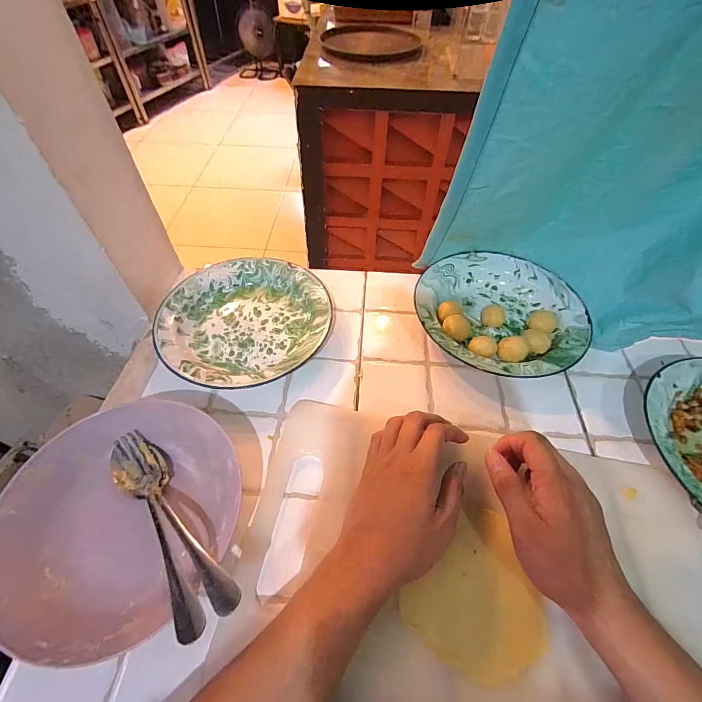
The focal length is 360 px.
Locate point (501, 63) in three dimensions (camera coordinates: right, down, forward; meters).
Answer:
(0.107, -0.206, 0.260)

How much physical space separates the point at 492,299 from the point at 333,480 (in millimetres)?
329

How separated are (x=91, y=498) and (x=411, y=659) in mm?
304

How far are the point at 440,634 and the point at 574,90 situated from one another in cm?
42.3

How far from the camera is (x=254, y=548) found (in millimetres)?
324

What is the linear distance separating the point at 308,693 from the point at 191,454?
0.702 feet

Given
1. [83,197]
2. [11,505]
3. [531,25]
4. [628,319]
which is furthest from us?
[628,319]

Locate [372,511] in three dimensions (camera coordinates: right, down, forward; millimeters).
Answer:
(18, 130, 295)

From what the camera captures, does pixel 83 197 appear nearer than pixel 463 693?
No

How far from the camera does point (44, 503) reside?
0.317 m

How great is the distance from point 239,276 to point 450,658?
478 millimetres

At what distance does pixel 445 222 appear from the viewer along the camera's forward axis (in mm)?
411

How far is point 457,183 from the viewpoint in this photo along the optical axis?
353 millimetres

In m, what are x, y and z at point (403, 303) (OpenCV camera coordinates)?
(0.074, -0.066, 0.510)

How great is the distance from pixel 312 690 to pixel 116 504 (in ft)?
0.747

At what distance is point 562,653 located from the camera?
0.931ft

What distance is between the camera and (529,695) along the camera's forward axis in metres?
0.269

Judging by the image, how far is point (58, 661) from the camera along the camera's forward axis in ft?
0.799

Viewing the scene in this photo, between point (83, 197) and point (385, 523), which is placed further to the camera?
point (83, 197)

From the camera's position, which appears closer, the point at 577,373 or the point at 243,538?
the point at 243,538

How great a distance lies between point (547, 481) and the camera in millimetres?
299

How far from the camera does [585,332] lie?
44.2cm

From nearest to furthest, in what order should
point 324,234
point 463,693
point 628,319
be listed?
point 463,693, point 628,319, point 324,234
